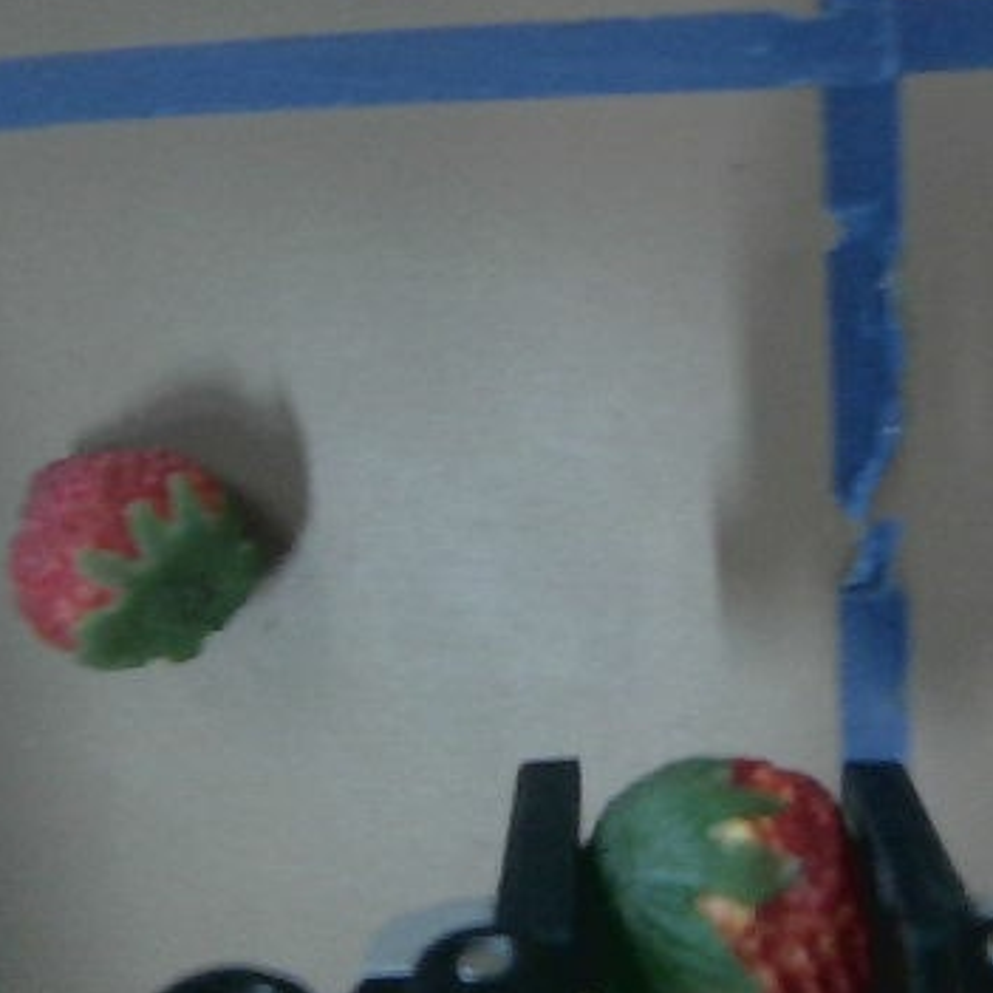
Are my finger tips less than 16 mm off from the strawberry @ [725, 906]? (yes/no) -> No.
